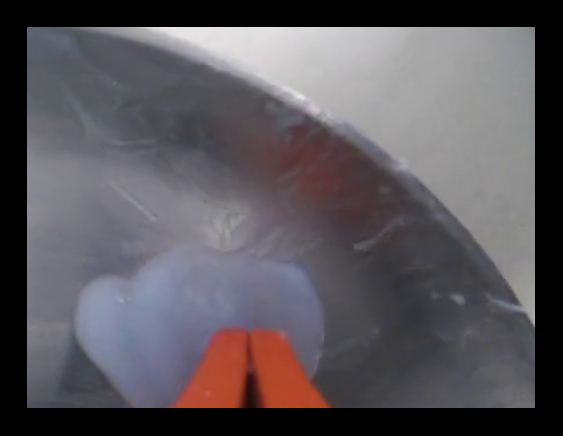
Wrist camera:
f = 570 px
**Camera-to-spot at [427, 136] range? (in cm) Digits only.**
13.8

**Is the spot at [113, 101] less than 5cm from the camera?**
no

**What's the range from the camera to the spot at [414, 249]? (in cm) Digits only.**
12.5

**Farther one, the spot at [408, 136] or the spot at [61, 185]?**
spot at [408, 136]

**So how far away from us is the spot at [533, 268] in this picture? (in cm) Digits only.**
14.4

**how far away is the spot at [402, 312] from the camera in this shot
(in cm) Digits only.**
12.9

